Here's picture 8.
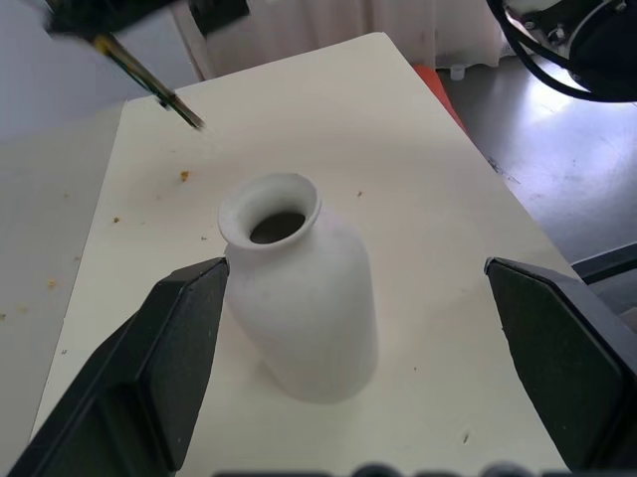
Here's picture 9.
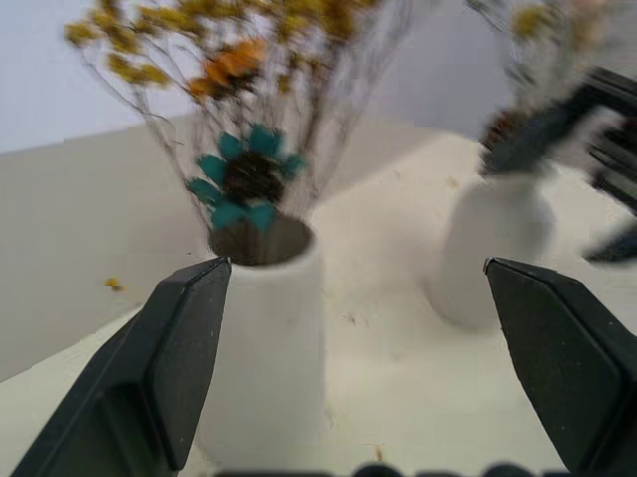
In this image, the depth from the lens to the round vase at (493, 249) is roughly 28 centimeters.
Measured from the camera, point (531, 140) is 20 centimeters away.
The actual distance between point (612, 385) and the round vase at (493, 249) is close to 24 centimeters.
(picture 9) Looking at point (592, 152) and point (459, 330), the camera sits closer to point (592, 152).
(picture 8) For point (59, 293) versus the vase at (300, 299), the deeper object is point (59, 293).
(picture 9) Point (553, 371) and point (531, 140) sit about 16 centimeters from each other.
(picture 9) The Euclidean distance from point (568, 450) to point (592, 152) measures 18 centimeters.
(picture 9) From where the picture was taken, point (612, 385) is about 6 centimeters away.
